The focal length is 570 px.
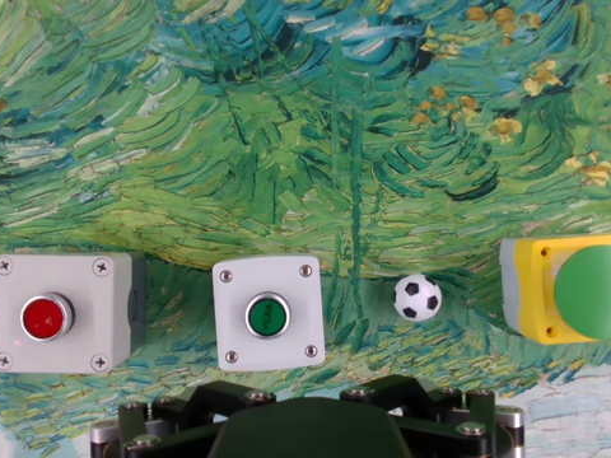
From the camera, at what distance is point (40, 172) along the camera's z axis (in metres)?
0.444

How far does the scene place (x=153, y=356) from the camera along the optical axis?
1.459ft

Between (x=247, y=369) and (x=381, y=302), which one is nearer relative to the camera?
(x=247, y=369)

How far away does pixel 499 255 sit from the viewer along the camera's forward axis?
1.460ft

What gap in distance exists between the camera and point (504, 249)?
435 mm

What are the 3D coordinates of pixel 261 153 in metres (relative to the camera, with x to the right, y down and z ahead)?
(-0.034, -0.058, 0.444)

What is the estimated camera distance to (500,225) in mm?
446

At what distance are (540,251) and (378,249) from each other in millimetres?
118

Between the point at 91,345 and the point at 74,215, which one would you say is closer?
the point at 91,345

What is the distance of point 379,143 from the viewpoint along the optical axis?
0.444 metres

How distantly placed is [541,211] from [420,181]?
0.097 m

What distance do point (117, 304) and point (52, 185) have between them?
0.130 meters

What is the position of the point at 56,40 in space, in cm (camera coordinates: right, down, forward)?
(-18.9, -14.3, 44.2)

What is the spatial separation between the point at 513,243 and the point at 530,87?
125 mm

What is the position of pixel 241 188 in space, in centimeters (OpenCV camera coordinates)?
(-5.0, -3.1, 44.5)

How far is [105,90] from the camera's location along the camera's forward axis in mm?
443

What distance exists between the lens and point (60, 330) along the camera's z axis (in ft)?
1.147

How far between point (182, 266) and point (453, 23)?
0.919ft

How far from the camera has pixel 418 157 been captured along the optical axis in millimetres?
445

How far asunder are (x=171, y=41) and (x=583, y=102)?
1.052ft

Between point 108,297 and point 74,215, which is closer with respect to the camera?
point 108,297
